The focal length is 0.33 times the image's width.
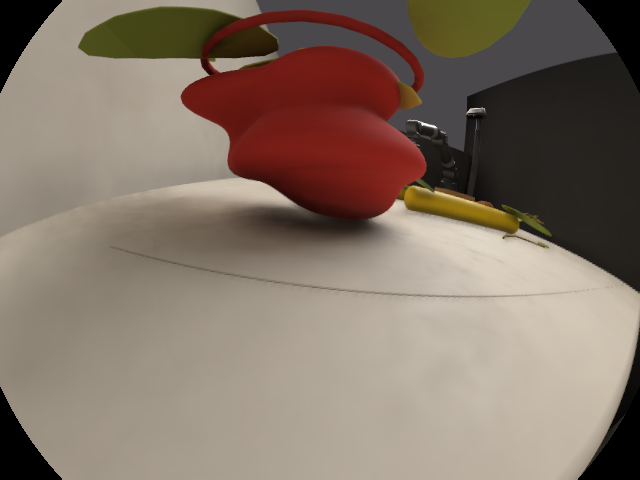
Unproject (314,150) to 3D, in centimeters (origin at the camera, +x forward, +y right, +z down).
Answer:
(12.3, -0.3, -5.5)

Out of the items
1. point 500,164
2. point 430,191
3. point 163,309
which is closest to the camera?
point 163,309

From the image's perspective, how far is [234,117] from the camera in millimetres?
182

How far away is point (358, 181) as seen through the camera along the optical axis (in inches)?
6.65

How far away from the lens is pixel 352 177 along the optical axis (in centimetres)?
16.0

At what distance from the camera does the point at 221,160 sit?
98.8cm

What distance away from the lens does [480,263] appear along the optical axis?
163 millimetres

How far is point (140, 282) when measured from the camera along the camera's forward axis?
0.232 feet

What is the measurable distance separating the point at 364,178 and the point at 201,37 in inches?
9.07

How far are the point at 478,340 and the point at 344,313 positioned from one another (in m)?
0.060

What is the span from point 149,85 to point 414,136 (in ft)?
3.611

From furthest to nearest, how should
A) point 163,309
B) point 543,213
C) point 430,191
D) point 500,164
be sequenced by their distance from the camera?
point 500,164
point 543,213
point 430,191
point 163,309

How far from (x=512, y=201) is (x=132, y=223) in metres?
1.901

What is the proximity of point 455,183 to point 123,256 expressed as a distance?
1.830 metres

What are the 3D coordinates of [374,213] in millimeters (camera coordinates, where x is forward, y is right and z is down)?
(229, 61, -29)

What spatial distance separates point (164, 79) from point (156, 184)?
0.353 meters

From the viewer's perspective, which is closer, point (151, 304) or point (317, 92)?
point (151, 304)

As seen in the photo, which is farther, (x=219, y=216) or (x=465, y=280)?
(x=219, y=216)

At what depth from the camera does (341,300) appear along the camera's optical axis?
0.089 m

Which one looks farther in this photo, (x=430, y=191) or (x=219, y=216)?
(x=430, y=191)

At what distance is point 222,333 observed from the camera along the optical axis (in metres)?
0.059

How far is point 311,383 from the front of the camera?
47 millimetres

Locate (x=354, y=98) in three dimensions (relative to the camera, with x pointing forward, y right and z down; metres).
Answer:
(0.162, 0.031, -0.129)
